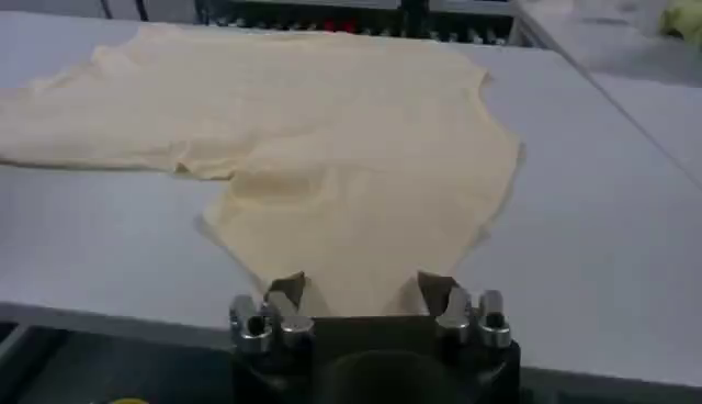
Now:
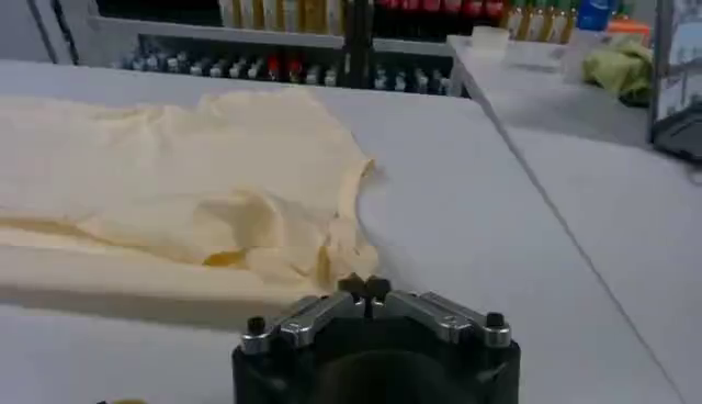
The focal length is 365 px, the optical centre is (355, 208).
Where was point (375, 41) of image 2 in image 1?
[431, 1]
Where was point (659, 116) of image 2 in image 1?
out of view
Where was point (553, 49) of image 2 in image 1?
[618, 3]
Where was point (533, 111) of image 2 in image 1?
[613, 60]
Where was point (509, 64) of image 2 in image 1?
[578, 17]
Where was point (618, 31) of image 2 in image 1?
out of view
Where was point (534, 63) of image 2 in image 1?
[605, 16]
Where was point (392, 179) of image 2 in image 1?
[495, 113]
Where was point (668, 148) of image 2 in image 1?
out of view
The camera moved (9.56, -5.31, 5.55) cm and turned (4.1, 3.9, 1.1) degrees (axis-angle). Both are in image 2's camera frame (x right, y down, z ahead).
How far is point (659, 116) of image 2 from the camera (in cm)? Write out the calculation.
Match in image 1: out of view, so can't triangulate
Depth ≈ 50.6 cm
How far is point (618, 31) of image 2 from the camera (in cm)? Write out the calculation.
Match in image 1: out of view, so can't triangulate
Depth ≈ 87.6 cm
